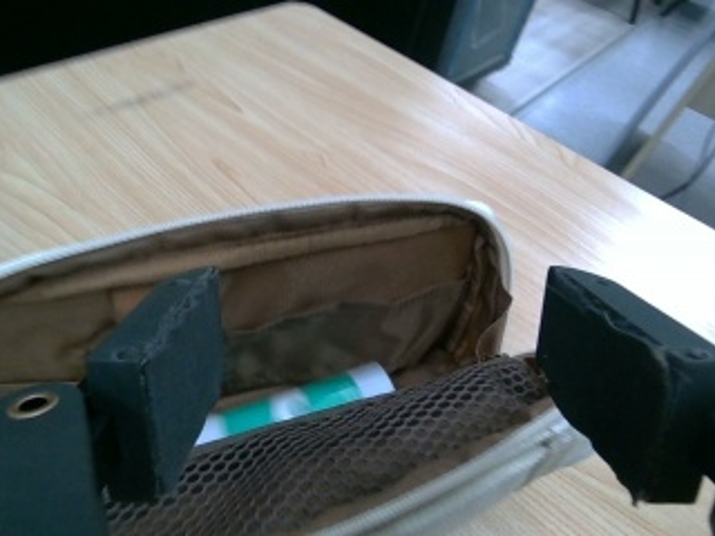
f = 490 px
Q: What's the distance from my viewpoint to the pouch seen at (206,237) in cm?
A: The camera is 14.4 cm from the pouch seen at (206,237).
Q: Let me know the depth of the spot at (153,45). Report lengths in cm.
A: Depth: 40.3 cm.
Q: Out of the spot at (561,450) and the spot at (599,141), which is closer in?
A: The spot at (561,450) is the nearer one.
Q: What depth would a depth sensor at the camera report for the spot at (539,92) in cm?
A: 191.1 cm, roughly.
